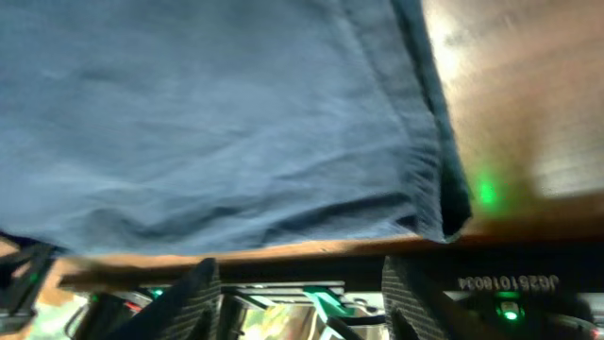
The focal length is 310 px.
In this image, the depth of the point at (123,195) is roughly 213mm.
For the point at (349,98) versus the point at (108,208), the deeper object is the point at (108,208).
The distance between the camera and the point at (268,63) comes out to 108mm.
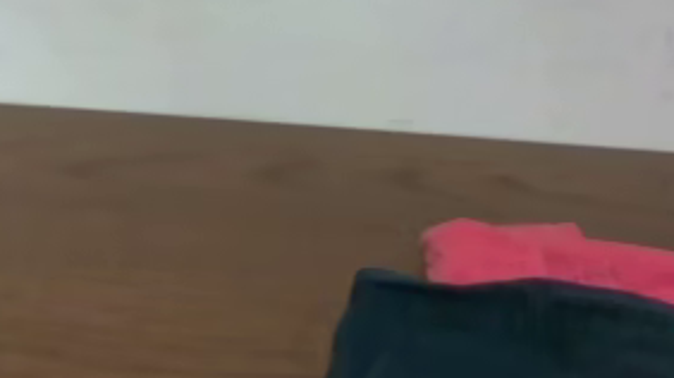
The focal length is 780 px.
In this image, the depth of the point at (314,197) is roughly 518mm.
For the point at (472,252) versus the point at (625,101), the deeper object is the point at (625,101).
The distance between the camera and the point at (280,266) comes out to 440mm.
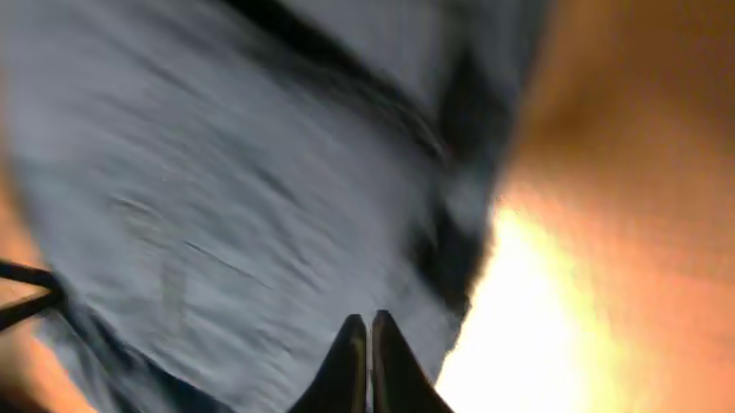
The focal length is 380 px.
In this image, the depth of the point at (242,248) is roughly 199mm.
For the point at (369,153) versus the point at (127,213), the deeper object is the point at (127,213).
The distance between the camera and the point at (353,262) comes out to 173mm.
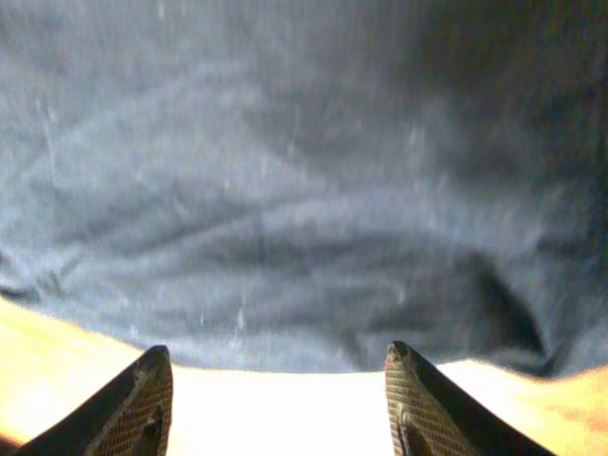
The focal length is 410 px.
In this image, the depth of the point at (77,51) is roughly 161mm.
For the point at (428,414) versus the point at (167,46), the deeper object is the point at (167,46).
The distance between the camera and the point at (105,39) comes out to 155mm.
